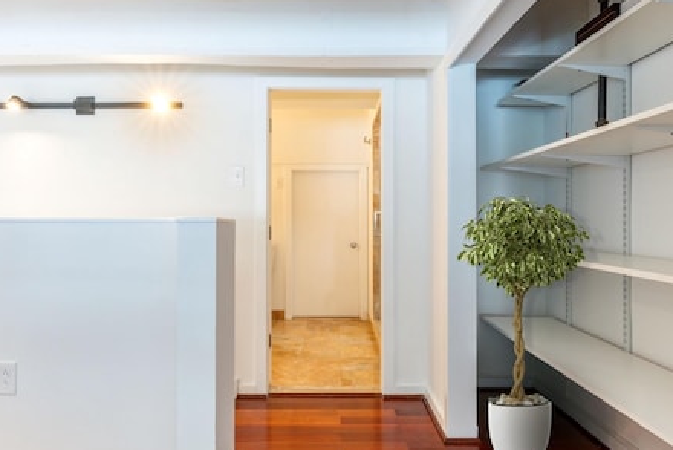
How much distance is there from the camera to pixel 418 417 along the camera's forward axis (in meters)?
2.87

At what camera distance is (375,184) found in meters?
4.12

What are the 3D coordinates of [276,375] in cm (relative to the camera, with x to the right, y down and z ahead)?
(-44, 109, 354)

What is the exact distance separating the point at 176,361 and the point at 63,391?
0.53m

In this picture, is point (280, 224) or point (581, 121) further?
point (280, 224)

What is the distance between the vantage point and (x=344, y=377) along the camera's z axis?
11.5ft

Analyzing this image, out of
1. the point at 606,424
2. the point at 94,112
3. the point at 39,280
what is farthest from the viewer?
the point at 94,112

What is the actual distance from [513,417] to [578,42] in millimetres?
1668

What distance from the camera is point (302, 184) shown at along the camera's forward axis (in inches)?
218

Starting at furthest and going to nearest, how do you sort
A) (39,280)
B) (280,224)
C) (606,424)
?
1. (280,224)
2. (606,424)
3. (39,280)

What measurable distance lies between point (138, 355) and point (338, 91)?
200cm

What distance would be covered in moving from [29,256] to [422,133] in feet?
7.44

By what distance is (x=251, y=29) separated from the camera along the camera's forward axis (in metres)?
2.84

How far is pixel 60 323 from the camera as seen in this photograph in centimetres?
199

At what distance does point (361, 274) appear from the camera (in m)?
5.56

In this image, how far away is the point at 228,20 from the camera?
2845 millimetres

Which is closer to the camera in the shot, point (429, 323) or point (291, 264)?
point (429, 323)

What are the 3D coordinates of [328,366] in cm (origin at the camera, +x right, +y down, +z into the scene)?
(-6, 108, 375)

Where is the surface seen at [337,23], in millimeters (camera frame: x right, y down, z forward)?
(5, -1195, 2843)

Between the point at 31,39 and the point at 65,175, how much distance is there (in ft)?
2.73

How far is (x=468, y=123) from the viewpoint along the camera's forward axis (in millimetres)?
2538

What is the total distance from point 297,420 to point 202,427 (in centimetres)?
108
